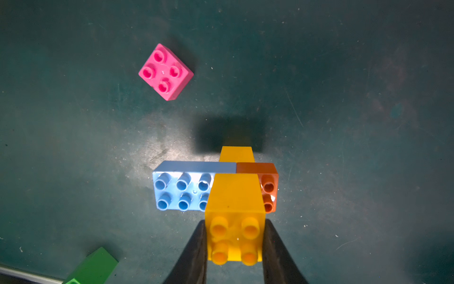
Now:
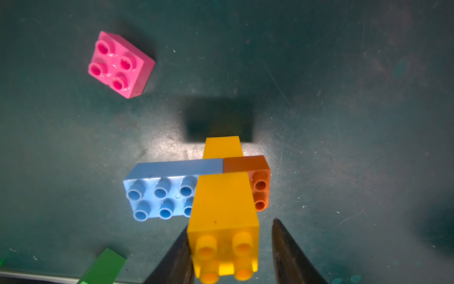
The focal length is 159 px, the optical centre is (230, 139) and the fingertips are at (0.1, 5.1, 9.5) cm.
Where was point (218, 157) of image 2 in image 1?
[232, 161]
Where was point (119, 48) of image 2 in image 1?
[170, 58]
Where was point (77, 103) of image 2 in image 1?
[115, 99]
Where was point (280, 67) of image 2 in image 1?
[298, 94]
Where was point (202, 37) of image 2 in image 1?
[238, 60]
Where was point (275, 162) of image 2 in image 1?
[283, 178]
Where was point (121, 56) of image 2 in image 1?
[172, 65]
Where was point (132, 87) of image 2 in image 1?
[173, 91]
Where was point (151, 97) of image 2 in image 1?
[183, 103]
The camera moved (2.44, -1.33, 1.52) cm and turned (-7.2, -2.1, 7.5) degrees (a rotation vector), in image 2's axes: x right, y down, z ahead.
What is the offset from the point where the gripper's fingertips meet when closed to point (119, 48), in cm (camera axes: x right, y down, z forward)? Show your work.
Same point in image 1: (170, 58)
Lens distortion: small
Corrected for the turn = (170, 58) rotated by (7.2, 2.1, -7.5) degrees = (161, 41)
Disparity in x = 161 - 119 = 42 px
Pixels from centre = 161 - 230 = -69 px
Depth = (focal length * move right - pixels from centre * move ahead) / disparity = (159 * 2.44 - (-69) * 1.52) / 42 = (387.96 - (-104.88)) / 42 = 492.84 / 42 = 11.7 cm
Right of the camera ~ -8.2 cm
Down from the camera ~ -6.3 cm
Offset = (right, down, depth) - fingertips = (-8.2, -6.3, 11.7) - (0.1, 5.1, 9.5) = (-8.3, -11.4, 2.2) cm
Between the fingers? no
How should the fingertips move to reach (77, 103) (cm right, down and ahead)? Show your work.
Same point in image 1: (115, 99)
Lens distortion: small
Corrected for the turn = (115, 99) rotated by (7.2, 2.1, -7.5) degrees = (114, 94)
Disparity in x = 114 - 77 = 37 px
Pixels from centre = 114 - 230 = -116 px
Depth = (focal length * move right - pixels from centre * move ahead) / disparity = (159 * 2.44 - (-116) * 1.52) / 37 = (387.96 - (-176.32)) / 37 = 564.28 / 37 = 15.3 cm
Right of the camera ~ -14.7 cm
Down from the camera ~ -3.2 cm
Offset = (right, down, depth) - fingertips = (-14.7, -3.2, 15.3) - (0.1, 5.1, 9.5) = (-14.8, -8.3, 5.8) cm
Between the fingers? no
